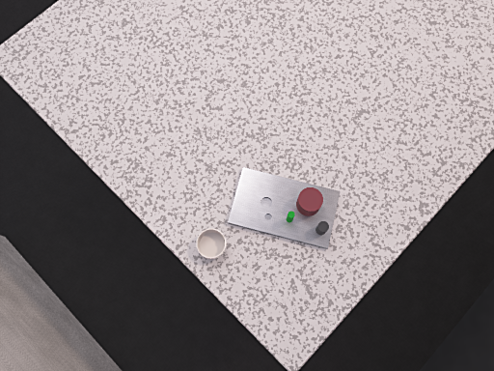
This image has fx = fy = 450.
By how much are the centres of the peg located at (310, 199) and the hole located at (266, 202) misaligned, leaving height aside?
roughly 7.0 centimetres
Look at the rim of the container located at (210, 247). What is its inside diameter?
roughly 4.4 centimetres
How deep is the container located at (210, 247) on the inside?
roughly 1.9 centimetres
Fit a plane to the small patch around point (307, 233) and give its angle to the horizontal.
roughly 0 degrees
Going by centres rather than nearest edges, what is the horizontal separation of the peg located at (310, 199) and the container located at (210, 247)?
roughly 17.3 centimetres
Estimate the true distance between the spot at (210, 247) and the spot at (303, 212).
roughly 16.2 centimetres
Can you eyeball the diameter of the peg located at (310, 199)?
roughly 4.0 centimetres
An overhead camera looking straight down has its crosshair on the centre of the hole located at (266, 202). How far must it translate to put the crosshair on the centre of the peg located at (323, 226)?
roughly 10.0 centimetres
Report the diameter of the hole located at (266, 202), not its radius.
roughly 1.9 centimetres
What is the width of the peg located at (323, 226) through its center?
roughly 1.7 centimetres
